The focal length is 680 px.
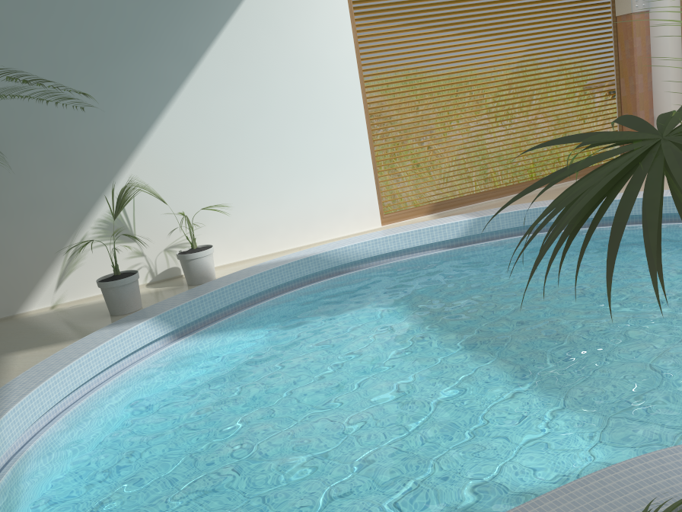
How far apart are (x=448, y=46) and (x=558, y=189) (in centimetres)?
249

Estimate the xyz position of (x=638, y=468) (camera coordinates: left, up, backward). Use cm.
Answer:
(-125, -89, -280)

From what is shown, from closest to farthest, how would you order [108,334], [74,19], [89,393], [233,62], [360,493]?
[360,493], [89,393], [108,334], [74,19], [233,62]

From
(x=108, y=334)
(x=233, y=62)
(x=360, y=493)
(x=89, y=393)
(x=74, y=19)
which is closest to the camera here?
(x=360, y=493)

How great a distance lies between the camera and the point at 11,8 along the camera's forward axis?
695 cm

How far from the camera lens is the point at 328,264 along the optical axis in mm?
7736

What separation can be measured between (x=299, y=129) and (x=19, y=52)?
3.07m

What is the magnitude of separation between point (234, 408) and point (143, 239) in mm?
3533

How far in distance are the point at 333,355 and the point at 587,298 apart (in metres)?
2.27

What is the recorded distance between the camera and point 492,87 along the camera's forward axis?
9532mm

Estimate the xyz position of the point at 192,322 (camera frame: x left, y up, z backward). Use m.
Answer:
(1.48, -0.66, -6.74)

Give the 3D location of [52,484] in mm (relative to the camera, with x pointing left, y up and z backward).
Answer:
(1787, -1416, -4198)

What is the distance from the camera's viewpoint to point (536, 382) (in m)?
4.44

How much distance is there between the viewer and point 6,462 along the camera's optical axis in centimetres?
460

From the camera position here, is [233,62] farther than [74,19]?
Yes

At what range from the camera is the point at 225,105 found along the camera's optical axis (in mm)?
7836

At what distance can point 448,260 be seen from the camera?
7.71 meters

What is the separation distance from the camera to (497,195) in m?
9.51

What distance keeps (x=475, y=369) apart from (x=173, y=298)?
131 inches

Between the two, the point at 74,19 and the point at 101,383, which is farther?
the point at 74,19

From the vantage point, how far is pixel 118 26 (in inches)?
288

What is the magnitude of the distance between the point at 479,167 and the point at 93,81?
10.2 meters

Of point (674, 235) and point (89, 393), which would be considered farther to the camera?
point (674, 235)
